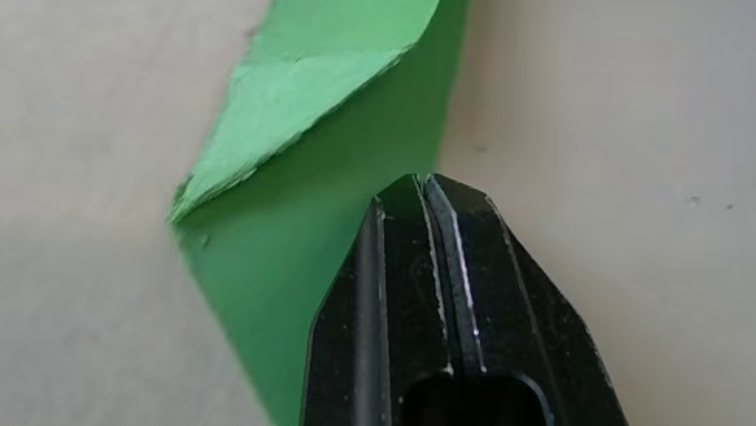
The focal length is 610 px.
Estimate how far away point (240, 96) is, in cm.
10.9
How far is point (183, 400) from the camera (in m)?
0.086
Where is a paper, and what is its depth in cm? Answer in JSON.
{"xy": [335, 109], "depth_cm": 10.2}
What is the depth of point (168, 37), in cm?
11.8
